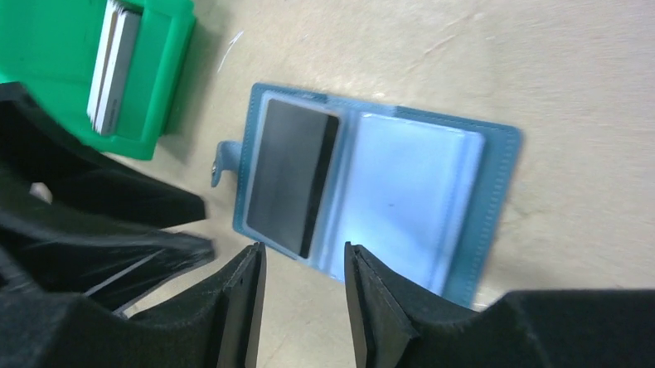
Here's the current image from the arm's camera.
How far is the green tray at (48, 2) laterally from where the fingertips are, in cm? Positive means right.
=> -22.6
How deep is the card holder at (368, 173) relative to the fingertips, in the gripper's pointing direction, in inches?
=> 1.8
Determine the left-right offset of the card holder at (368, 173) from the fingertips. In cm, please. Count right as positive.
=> +3.2
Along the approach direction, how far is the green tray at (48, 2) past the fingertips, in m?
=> 0.239
